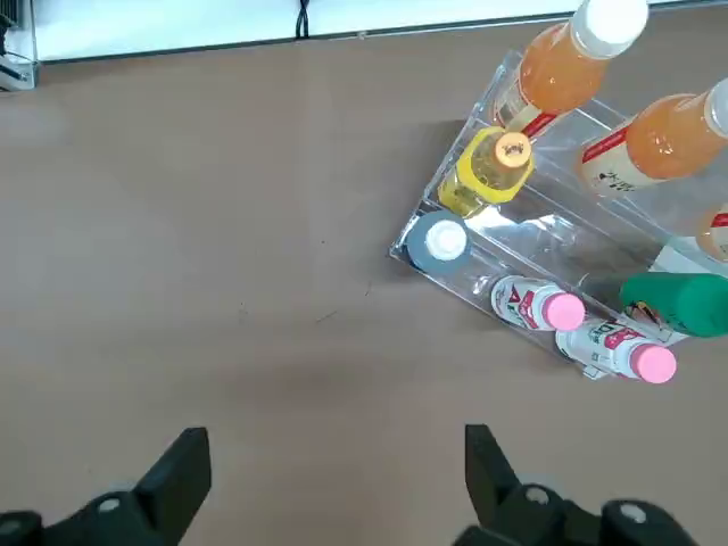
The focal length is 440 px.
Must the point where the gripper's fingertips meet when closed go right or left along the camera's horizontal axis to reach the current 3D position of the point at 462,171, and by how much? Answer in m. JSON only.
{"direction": "right", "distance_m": 0.096}

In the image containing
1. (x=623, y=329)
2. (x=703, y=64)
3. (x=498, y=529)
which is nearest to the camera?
(x=498, y=529)

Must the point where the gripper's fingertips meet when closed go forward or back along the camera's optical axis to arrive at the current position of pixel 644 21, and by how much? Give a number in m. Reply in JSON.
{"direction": "forward", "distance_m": 0.111}

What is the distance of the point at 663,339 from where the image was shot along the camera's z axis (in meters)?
0.521

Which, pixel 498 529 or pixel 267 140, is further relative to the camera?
pixel 267 140

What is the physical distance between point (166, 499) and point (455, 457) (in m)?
0.621

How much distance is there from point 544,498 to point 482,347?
0.581 meters

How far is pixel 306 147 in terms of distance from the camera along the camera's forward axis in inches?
25.85

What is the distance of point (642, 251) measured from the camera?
0.608 metres

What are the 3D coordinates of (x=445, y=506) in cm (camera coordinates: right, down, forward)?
(12.1, 35.1, 66.3)

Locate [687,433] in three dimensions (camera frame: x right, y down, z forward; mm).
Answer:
(476, 235, 646)

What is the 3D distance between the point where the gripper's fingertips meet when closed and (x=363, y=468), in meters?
0.564

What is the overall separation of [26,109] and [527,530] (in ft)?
2.824

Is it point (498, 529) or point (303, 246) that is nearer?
point (498, 529)

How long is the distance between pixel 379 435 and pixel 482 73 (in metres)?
0.559

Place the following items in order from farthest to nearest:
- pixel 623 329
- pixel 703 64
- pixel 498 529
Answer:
pixel 703 64
pixel 623 329
pixel 498 529

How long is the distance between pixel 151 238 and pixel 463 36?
0.555m

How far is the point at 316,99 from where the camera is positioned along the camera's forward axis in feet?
2.147

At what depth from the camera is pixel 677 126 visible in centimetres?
30.9

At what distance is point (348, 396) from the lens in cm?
66.4

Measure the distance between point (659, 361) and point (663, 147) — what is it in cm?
23.8

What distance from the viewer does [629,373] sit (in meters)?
0.475

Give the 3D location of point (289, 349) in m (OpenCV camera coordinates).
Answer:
(-0.115, 0.113, 0.666)

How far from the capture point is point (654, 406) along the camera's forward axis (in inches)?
25.47

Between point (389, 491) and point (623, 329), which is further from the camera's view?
point (389, 491)

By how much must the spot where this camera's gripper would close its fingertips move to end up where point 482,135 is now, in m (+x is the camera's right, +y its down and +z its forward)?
(0.112, -0.178, 0.233)

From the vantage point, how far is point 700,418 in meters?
0.644
